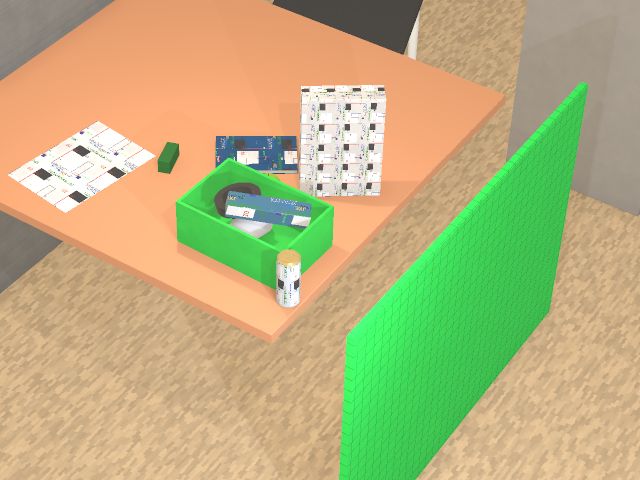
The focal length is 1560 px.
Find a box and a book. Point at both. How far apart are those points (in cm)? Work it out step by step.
Box: pixel (341, 140), depth ≈ 363.9 cm
Book: pixel (259, 152), depth ≈ 385.2 cm
Offset in the image plane ≈ 20.1 cm
Depth offset = 385.2 - 363.9 = 21.3 cm
Distance = √(offset in the image plane² + depth offset²) = √(20.1² + 21.3²) = 29.3 cm
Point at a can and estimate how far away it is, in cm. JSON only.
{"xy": [288, 278], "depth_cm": 339.2}
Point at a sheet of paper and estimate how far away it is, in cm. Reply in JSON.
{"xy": [81, 166], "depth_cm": 381.0}
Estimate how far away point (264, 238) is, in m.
3.624
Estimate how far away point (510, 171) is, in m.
3.664
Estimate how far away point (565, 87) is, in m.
4.654
